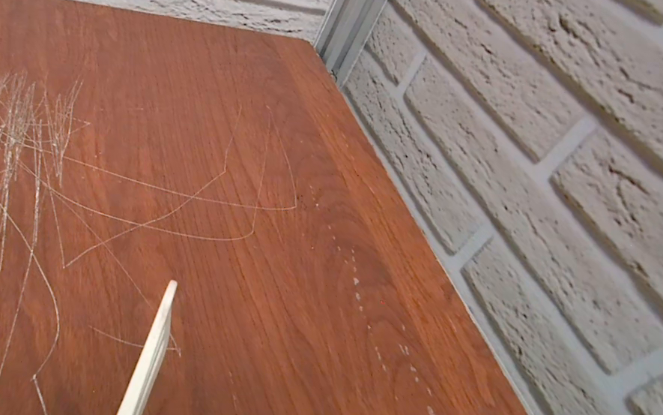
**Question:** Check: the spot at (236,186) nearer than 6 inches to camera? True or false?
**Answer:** False.

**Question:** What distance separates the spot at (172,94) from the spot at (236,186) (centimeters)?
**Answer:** 8.6

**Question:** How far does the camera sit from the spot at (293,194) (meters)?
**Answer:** 0.324

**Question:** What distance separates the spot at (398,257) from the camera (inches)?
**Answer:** 13.0

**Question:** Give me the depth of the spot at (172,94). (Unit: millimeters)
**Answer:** 336

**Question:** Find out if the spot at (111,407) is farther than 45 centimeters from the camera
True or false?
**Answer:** False.

